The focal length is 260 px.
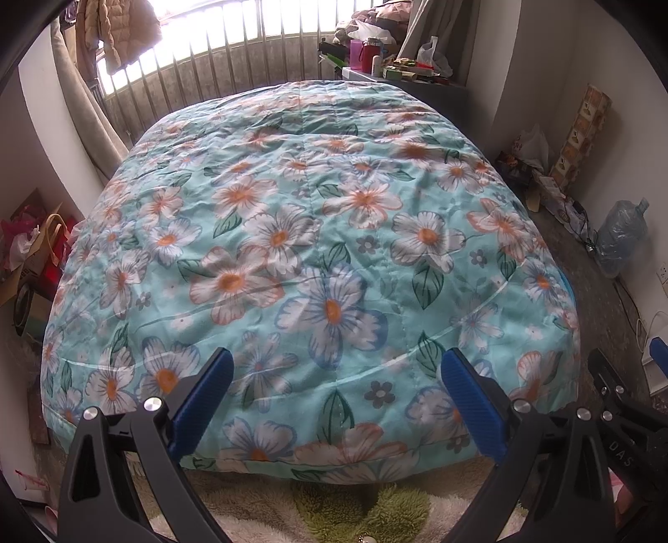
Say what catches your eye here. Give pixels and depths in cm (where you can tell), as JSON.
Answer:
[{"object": "shaggy cream-and-green rug", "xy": [342, 506]}, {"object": "bed", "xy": [326, 234], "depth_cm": 20.4}]

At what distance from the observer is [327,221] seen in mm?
211

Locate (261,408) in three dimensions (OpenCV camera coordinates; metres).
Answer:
(-0.045, 0.078, 0.138)

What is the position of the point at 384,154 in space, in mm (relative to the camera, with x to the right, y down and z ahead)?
(58, -147, 268)

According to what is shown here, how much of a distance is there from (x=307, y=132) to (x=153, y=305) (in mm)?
290

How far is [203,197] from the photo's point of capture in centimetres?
23.4

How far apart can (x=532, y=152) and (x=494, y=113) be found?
34.2cm

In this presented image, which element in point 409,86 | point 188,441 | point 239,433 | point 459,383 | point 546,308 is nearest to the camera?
point 188,441

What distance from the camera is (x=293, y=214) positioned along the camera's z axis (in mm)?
216

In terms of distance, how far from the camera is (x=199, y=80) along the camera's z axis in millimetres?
1395

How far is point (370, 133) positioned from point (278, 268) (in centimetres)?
23.7

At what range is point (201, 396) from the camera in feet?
0.253

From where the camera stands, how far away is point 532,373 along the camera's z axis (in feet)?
0.468

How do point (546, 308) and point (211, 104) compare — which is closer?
point (546, 308)

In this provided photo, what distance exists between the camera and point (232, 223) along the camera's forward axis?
210 millimetres

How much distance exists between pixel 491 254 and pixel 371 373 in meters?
0.148

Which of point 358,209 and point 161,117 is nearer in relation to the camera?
point 358,209

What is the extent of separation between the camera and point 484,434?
6.4 centimetres
